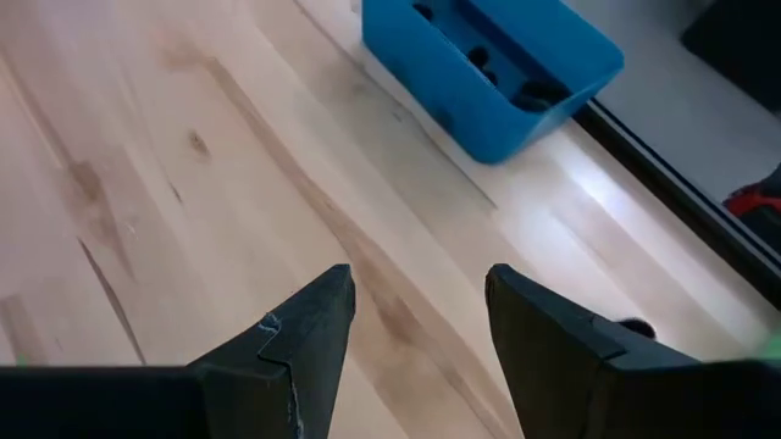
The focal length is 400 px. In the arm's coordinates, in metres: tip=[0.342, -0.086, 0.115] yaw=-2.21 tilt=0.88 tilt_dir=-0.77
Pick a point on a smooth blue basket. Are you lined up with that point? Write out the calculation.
Smooth blue basket: at (461, 31)
Going straight down, the gripper lands at: (371, 361)
Error right in the image ≈ 0.076 m
Error up in the image ≈ 0.296 m
Image right, in the arm's axes = (cos(yaw), sin(yaw)) = (cos(-2.21), sin(-2.21)) = (-0.597, -0.803)
Image up, in the arm's axes = (-sin(yaw), cos(yaw)) = (0.803, -0.597)
Move = error right · image right + error up · image up = 0.076 · (-0.597, -0.803) + 0.296 · (0.803, -0.597) = (0.192, -0.238) m
Goal = tip + move = (0.342, -0.086) + (0.192, -0.238) = (0.534, -0.324) m
Distance to move = √(0.192² + (-0.238)²) = 0.306 m
Lined up (within 0.02 m)? 0.306 ≥ 0.02, so no
